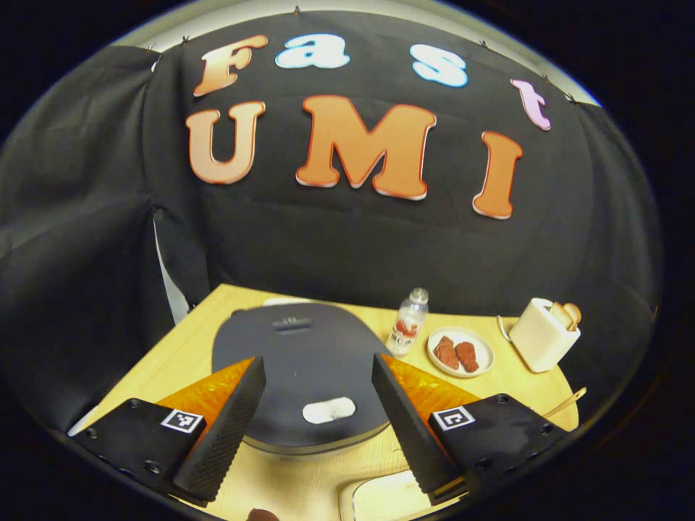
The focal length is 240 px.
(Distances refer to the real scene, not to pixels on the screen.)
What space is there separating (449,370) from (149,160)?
1.24 metres

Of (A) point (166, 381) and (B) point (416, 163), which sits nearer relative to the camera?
(A) point (166, 381)

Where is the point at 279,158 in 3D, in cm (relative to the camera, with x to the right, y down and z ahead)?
(-18.1, -33.1, 57.5)

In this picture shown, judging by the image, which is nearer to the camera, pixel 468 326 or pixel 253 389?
pixel 253 389

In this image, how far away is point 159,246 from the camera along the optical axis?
737 millimetres

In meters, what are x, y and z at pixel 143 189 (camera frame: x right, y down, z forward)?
(-0.775, -0.329, 0.597)

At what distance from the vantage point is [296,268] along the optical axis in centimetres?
73.8

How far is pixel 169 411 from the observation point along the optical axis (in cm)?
5.4

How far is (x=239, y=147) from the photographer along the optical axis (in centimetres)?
56.1

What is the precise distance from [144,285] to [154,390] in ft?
2.08

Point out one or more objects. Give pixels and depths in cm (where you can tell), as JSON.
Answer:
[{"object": "plate", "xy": [461, 353], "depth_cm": 50.6}, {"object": "toaster", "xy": [544, 333]}, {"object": "small bottle", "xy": [409, 323], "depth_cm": 45.9}]

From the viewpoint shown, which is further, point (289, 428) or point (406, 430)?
point (289, 428)

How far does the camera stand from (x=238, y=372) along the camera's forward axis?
115 millimetres

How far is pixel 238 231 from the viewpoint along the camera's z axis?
707 mm

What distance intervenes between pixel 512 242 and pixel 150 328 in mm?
1505

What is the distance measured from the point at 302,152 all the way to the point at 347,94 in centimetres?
23.8

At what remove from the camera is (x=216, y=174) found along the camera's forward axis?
615 millimetres

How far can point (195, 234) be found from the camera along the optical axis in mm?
807
